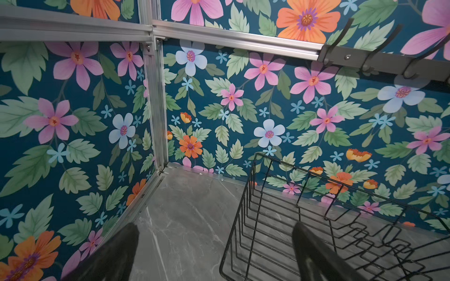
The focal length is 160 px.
Operator: Find how much the dish rack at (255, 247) is above or below the end effector axis, per the wrist camera.
[A] down by 29.8 cm
[B] up by 29.8 cm
Robot: A
Operator: Measure the sideways offset of the dish rack from the jaws.
[A] right by 9.2 cm
[B] left by 9.2 cm
Robot: A
Operator: Along the line the hand is pointing, how far ahead of the fingertips does the dish rack lie?
[A] 16.9 cm
[B] 10.5 cm
Robot: A
